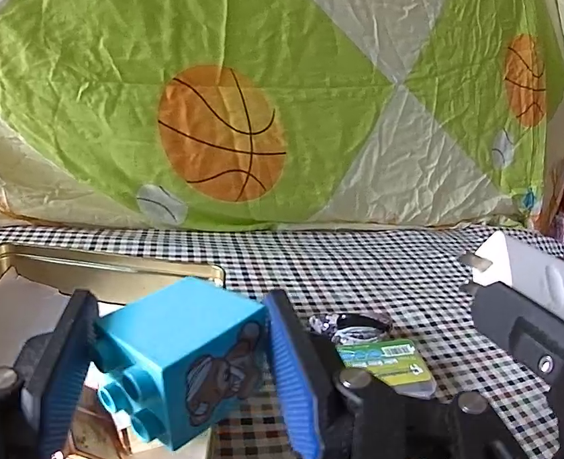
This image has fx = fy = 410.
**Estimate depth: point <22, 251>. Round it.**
12 inches.

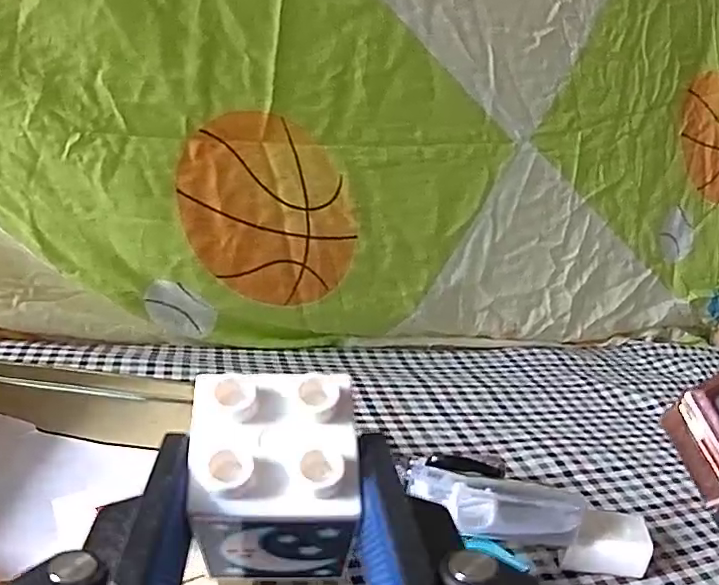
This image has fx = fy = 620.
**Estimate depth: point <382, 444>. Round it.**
4 inches.

